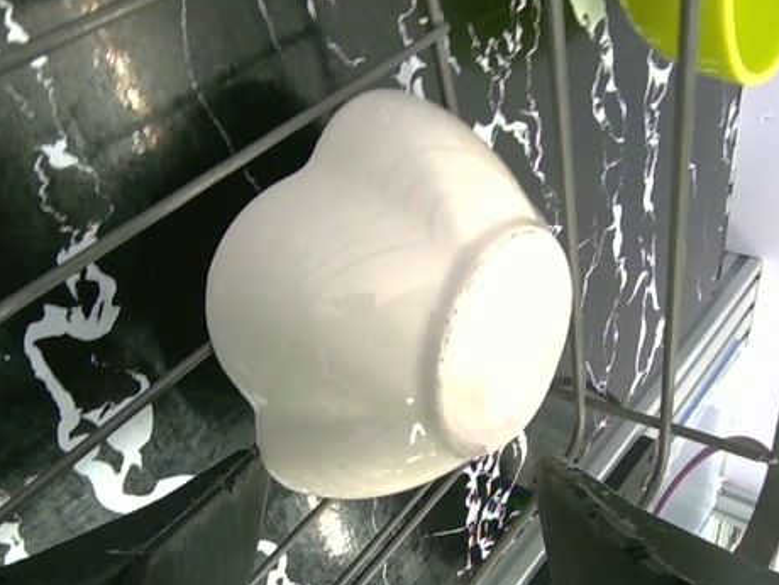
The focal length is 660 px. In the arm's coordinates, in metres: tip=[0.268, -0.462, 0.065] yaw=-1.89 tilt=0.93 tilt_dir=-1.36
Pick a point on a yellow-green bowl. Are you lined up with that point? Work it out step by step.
Yellow-green bowl: pixel (754, 9)
Going straight down, the gripper lands at: (397, 466)
Error right in the image ≈ 0.201 m
Error up in the image ≈ 0.103 m
Image right, in the arm's axes = (cos(yaw), sin(yaw)) = (cos(-1.89), sin(-1.89)) = (-0.314, -0.949)
Image up, in the arm's axes = (-sin(yaw), cos(yaw)) = (0.949, -0.314)
Move = error right × image right + error up × image up = 0.201 × (-0.314, -0.949) + 0.103 × (0.949, -0.314) = (0.035, -0.223) m
Goal = tip + move = (0.268, -0.462) + (0.035, -0.223) = (0.303, -0.685) m
Distance to move = √(0.035² + (-0.223)²) = 0.226 m
Lined up (within 0.02 m)? 0.226 ≥ 0.02, so no
